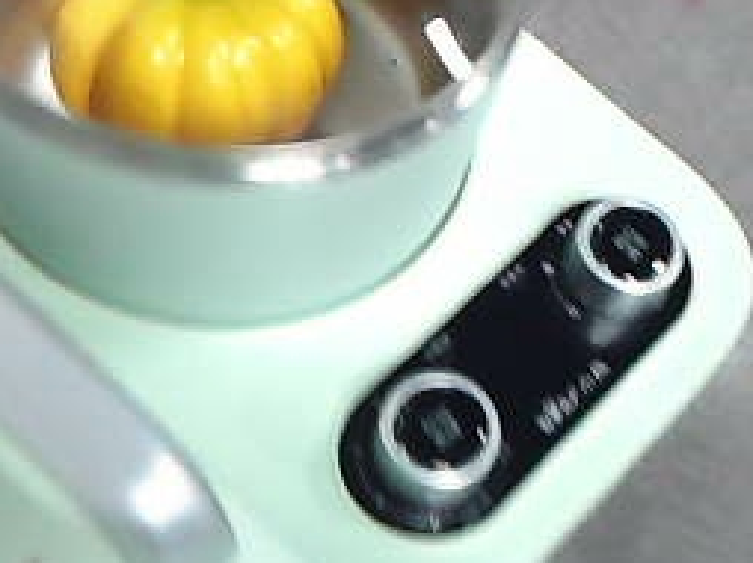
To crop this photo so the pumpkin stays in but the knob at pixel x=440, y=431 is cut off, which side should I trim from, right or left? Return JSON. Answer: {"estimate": "right"}
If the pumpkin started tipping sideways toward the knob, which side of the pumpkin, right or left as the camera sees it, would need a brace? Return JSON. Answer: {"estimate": "right"}
